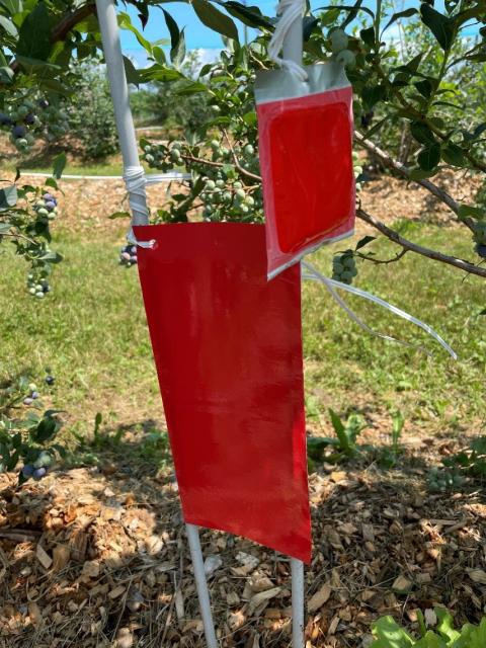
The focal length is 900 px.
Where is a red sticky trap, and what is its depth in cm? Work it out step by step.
Location: (231, 378)
Opposite edges: (197, 223), (267, 545)
Size in pixels = sqrt((267 - 197)^2 + (545 - 223)^2) = 330 px
Real size ≈ 29.6 cm
Depth = focal length * real size / size in pixels = 900 * 29.6 / 330 = 80.7 cm
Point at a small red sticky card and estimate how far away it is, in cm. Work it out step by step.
Location: (306, 171)
Opposite edges: (294, 262), (314, 66)
Size in pixels = sqrt((314 - 294)^2 + (262 - 66)^2) = 197 px
Real size ≈ 15.4 cm
Depth = focal length * real size / size in pixels = 900 * 15.4 / 197 = 70.4 cm
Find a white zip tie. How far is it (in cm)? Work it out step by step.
Location: (376, 300)
Opposite edges: (301, 263), (457, 356)
Size in pixels = sqrt((457 - 301)^2 + (356 - 263)^2) = 182 px
Real size ≈ 15.3 cm
Depth = focal length * real size / size in pixels = 900 * 15.3 / 182 = 75.7 cm
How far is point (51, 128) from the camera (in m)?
1.013
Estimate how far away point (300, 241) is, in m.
0.715
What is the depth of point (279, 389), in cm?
79.4
